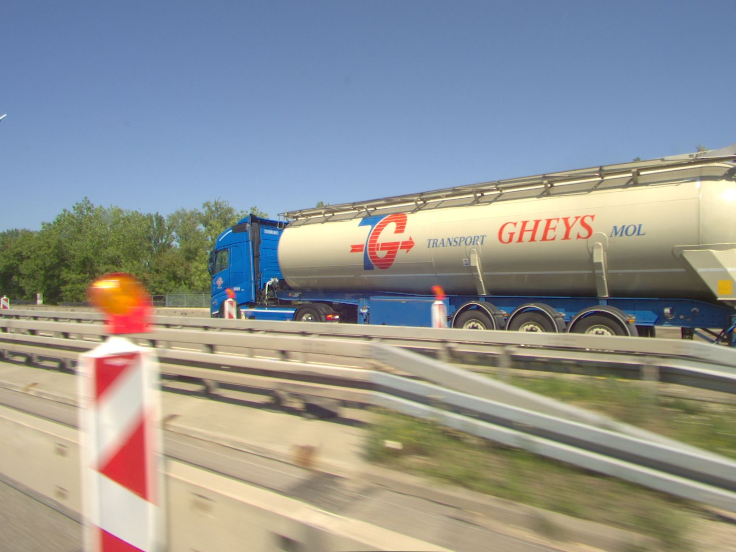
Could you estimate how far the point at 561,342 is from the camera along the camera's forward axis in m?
5.39

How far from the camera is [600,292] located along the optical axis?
351 inches

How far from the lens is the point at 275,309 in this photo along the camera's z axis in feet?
47.1

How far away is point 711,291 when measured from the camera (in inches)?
302

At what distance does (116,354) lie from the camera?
86.2 inches

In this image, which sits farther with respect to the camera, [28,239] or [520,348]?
[28,239]

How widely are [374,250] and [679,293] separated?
6794 millimetres

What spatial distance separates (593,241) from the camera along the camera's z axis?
8441 mm

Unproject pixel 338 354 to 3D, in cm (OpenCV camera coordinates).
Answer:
(-31, 80, 476)

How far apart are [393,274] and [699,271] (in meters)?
6.52

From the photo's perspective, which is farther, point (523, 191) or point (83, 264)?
point (83, 264)

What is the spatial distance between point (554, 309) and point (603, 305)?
3.15 feet

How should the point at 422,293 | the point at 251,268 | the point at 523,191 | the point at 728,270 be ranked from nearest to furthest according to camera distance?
the point at 728,270 → the point at 523,191 → the point at 422,293 → the point at 251,268

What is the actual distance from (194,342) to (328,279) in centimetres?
740

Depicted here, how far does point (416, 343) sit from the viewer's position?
23.0 ft

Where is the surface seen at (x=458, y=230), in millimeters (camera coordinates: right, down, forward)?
(2096, -1013, 10300)

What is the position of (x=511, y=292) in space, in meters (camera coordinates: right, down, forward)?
(3.28, 0.37, 10.16)

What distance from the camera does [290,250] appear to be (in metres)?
14.0

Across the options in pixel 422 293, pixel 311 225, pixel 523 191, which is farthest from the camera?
pixel 311 225

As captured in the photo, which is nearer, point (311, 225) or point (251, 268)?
point (311, 225)

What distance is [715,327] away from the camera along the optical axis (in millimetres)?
7617

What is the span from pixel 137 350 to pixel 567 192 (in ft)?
29.0

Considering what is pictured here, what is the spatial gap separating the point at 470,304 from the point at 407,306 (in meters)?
1.53
